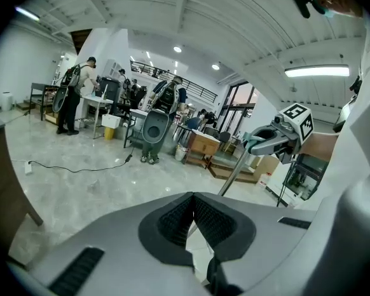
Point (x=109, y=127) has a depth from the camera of 1.69 m.
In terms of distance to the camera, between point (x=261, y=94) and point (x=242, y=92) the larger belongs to point (x=242, y=92).
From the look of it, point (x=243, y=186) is 2.03 m from the camera.
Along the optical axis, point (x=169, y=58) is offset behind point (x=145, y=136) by 4.13 m.
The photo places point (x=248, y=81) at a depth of 2.01 m.
